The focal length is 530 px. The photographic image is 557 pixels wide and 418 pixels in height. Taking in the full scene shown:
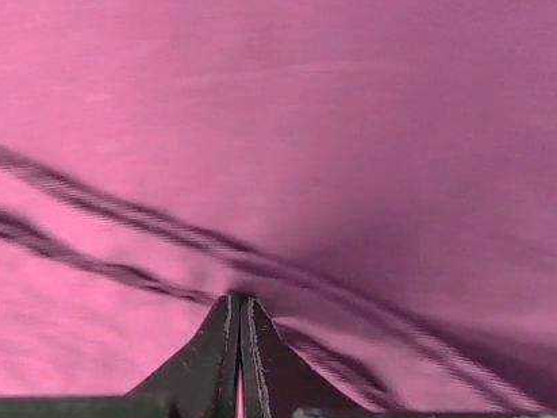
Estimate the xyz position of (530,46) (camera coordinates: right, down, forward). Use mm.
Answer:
(41, -26, 91)

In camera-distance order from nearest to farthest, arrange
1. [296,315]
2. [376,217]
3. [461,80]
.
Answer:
[461,80]
[376,217]
[296,315]

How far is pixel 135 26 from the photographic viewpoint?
0.103 metres

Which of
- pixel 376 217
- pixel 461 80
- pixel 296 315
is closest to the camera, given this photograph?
pixel 461 80

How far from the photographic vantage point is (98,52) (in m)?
0.108

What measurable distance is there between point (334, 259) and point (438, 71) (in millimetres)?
51

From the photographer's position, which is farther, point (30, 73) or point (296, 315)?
point (296, 315)

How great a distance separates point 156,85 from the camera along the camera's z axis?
0.361ft

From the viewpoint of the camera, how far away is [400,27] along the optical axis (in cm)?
9.4

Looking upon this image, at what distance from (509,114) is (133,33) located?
0.236 feet

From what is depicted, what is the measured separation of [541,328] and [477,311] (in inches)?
0.61

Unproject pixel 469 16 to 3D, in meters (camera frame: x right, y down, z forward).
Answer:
(0.031, -0.031, 0.091)

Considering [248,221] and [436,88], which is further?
[248,221]

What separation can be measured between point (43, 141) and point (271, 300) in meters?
0.070

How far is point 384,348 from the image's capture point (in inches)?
5.65

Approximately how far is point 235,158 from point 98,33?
0.123 ft

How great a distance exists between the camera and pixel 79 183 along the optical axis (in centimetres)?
13.2

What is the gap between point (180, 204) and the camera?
129 mm

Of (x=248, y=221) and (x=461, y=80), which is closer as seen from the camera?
(x=461, y=80)

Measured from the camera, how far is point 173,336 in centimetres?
15.7

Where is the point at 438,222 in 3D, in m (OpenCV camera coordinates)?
(0.034, 0.003, 0.117)

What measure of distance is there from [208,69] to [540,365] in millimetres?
110

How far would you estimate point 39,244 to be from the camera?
0.148m
